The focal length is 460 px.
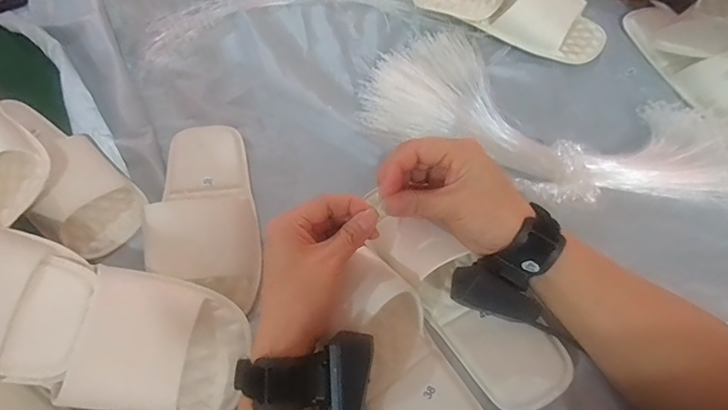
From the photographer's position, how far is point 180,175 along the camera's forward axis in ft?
1.55

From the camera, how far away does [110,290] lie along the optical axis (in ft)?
1.08

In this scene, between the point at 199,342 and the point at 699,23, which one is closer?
the point at 199,342

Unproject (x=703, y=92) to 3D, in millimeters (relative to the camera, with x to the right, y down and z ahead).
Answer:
(381, -125, 539)

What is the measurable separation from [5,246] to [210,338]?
162mm

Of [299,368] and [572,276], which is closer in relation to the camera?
[299,368]

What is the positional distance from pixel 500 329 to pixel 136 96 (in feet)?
1.58

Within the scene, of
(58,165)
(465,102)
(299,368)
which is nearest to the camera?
(299,368)

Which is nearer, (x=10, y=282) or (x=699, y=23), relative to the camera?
(x=10, y=282)

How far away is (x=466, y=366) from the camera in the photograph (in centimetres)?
38.4

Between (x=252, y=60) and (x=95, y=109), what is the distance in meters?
0.19

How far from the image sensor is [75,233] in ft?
1.40

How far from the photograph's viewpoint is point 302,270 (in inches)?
12.97

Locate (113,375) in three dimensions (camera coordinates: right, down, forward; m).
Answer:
(-0.175, 0.119, 0.311)

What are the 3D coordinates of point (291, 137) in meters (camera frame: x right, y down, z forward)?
(-0.080, -0.073, 0.511)

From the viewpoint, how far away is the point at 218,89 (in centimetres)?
55.8

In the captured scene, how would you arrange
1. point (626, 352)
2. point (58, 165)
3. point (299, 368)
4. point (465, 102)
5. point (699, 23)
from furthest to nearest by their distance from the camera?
point (699, 23) → point (465, 102) → point (58, 165) → point (626, 352) → point (299, 368)

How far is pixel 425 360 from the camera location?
1.259 feet

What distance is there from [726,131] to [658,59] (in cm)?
13.7

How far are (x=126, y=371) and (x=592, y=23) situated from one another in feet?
2.16

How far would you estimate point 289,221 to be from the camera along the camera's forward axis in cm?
34.4

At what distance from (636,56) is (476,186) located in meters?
0.39

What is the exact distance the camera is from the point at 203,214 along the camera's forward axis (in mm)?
405
